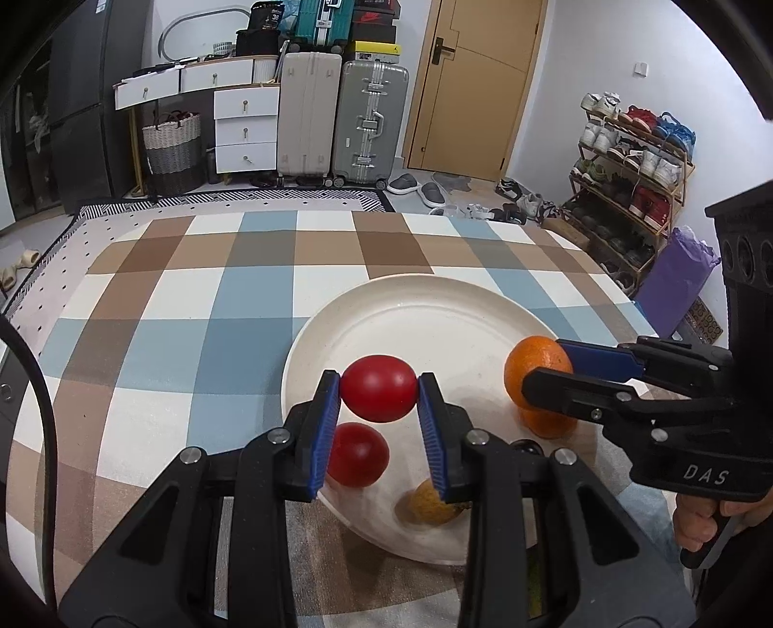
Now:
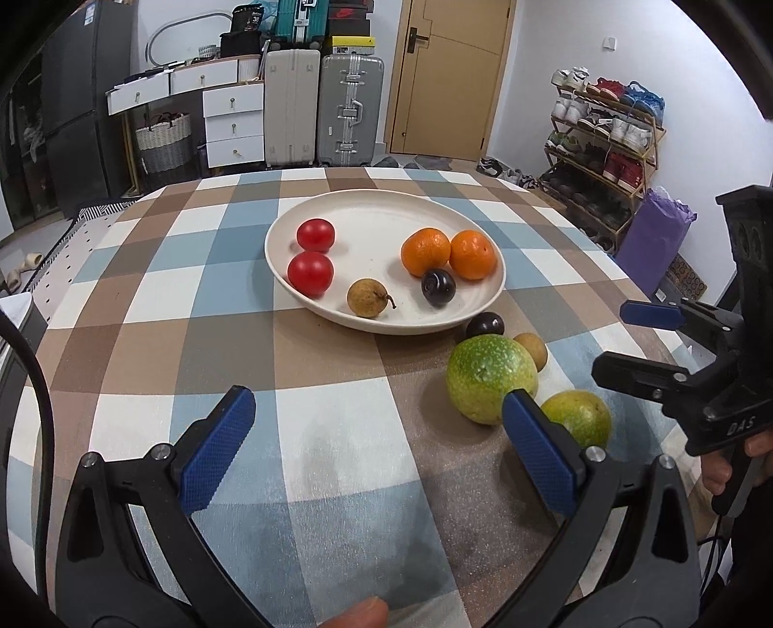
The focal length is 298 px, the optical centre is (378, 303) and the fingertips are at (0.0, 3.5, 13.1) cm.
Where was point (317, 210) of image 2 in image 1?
[354, 310]
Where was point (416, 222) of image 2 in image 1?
[481, 324]
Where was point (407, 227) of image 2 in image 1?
[470, 328]
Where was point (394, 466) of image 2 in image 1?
out of view
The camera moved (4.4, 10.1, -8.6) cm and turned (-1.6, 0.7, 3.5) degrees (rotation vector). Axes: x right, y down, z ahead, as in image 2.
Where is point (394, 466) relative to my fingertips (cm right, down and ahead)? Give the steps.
Match in image 1: out of view, so can't triangulate
Estimated depth ≈ 14.8 cm
Right of the camera ≈ 0.9 cm
Down from the camera ≈ 9.1 cm
From the fingertips = (right, down, depth) - fingertips = (0.9, 9.1, 14.8) - (0.0, 3.5, 13.1) = (0.9, 5.6, 1.7) cm
Would closing now pinch that exact spot? no
